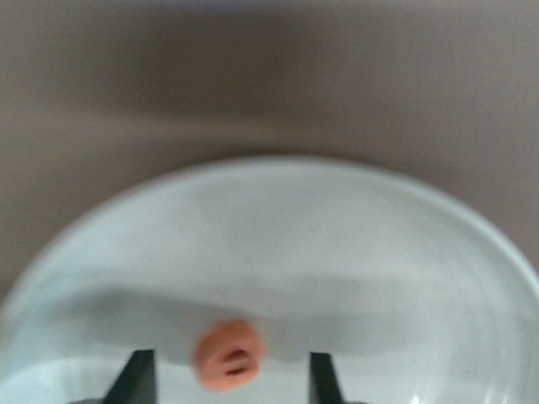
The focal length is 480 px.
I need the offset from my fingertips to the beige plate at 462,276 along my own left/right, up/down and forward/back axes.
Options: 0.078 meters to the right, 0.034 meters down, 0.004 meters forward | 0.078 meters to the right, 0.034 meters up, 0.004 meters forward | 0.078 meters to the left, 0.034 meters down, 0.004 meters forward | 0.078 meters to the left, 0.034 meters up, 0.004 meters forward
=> 0.078 meters to the right, 0.034 meters up, 0.004 meters forward
